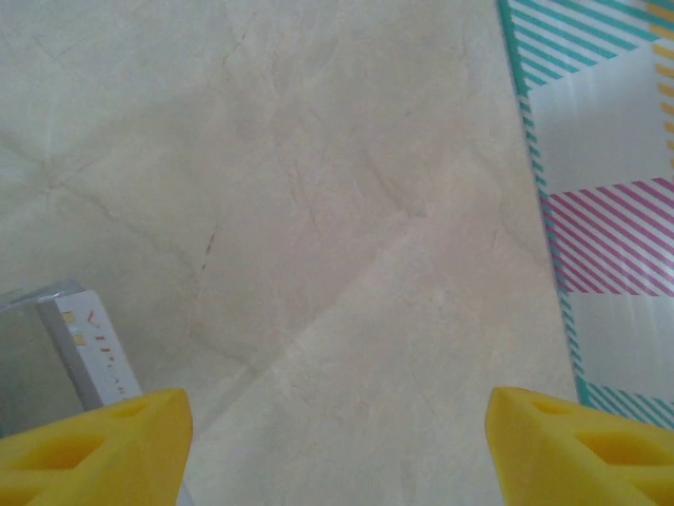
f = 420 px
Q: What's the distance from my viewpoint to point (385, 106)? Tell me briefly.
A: Roughly 25.3 centimetres.
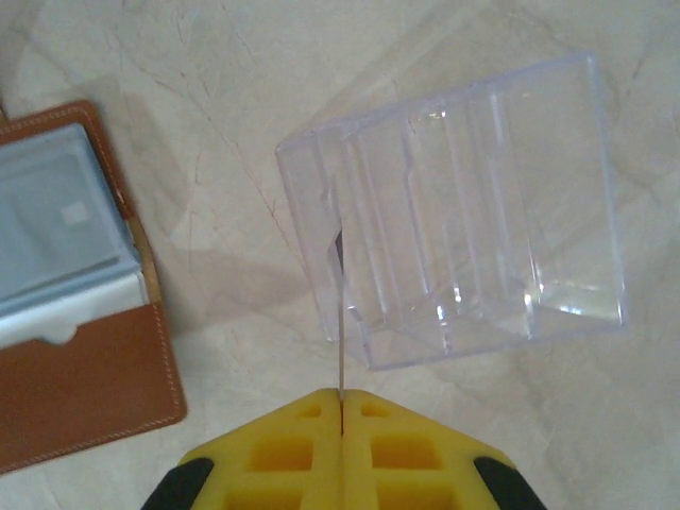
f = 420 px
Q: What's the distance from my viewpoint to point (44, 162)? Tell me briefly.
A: Roughly 18.9 centimetres.
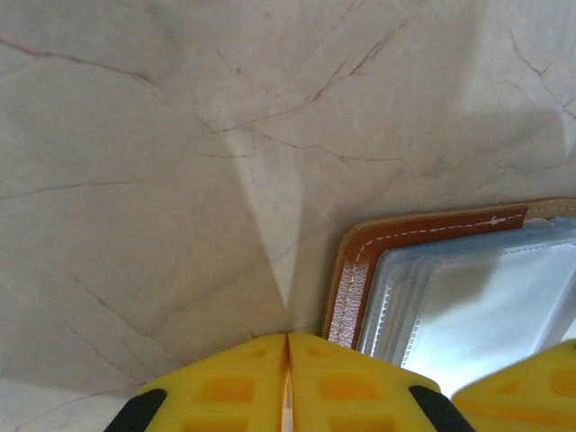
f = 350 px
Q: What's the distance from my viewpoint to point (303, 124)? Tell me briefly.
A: Roughly 6.5 centimetres.
